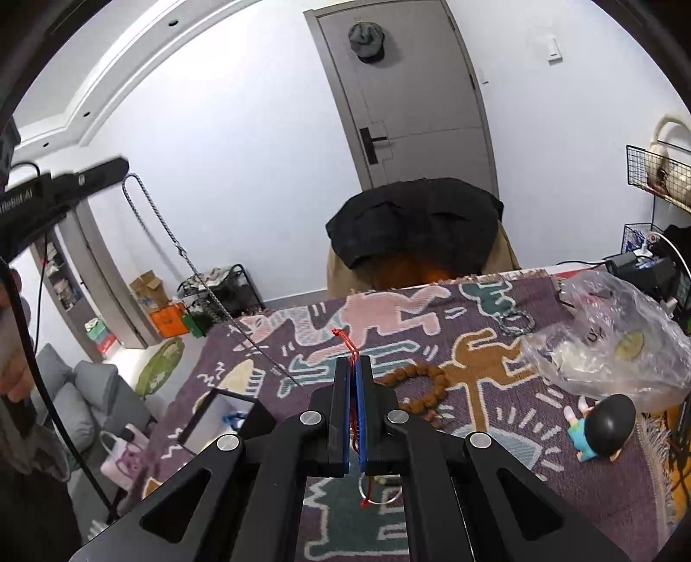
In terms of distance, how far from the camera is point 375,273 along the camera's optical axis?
2.375ft

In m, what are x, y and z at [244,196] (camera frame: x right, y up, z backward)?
(-0.728, 0.698, -1.642)

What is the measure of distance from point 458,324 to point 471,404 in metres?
0.16

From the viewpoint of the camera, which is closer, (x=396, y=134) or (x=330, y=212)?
(x=396, y=134)

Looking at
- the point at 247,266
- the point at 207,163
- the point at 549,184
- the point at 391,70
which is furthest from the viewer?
the point at 247,266

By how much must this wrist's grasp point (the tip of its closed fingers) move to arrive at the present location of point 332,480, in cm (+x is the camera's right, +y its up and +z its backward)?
(-2.2, -18.0, -13.3)

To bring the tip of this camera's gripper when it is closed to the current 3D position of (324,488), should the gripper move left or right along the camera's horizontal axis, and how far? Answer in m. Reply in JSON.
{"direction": "left", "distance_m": 0.031}

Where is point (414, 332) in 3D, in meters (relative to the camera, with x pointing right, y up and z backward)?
(0.110, -0.059, -0.442)

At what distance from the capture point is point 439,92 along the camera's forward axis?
1.17m

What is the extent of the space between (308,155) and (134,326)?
8.423ft

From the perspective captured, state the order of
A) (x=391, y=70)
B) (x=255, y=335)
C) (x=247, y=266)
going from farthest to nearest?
1. (x=247, y=266)
2. (x=391, y=70)
3. (x=255, y=335)

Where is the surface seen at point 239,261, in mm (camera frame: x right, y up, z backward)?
(-852, 282, -1931)

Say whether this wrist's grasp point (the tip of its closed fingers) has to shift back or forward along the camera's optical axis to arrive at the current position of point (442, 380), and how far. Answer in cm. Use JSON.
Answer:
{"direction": "forward", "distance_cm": 19.6}

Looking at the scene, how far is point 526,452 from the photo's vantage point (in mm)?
212

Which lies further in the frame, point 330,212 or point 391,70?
point 330,212

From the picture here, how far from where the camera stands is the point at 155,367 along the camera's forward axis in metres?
1.95

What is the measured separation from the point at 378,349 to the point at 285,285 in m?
1.70

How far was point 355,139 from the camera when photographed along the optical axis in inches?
54.84

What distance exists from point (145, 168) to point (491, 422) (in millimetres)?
2506

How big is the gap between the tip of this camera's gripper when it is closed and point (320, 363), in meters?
0.33

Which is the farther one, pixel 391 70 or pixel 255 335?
pixel 391 70

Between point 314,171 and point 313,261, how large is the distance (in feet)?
2.12

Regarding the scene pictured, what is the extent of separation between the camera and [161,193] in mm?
1621

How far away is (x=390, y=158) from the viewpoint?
1441 millimetres

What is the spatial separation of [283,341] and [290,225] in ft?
4.53

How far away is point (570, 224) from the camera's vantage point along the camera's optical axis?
767mm

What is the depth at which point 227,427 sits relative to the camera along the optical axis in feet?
1.19
